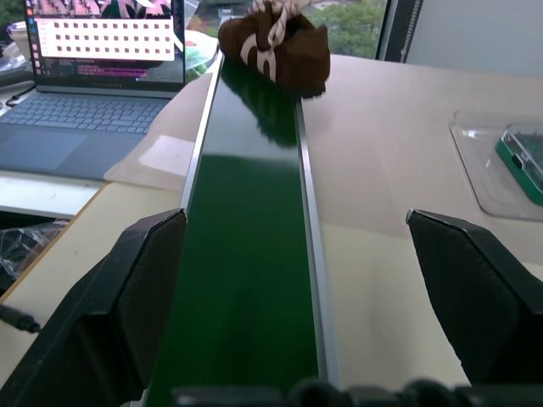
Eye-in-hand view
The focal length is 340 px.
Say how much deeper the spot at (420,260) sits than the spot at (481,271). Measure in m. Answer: 0.028 meters
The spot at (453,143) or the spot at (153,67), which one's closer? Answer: the spot at (453,143)
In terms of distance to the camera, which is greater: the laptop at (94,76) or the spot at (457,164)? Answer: the laptop at (94,76)
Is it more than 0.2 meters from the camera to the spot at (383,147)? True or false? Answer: true
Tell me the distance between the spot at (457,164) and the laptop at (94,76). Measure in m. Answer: 0.674 meters
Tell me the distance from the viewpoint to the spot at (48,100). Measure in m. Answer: 0.670 meters
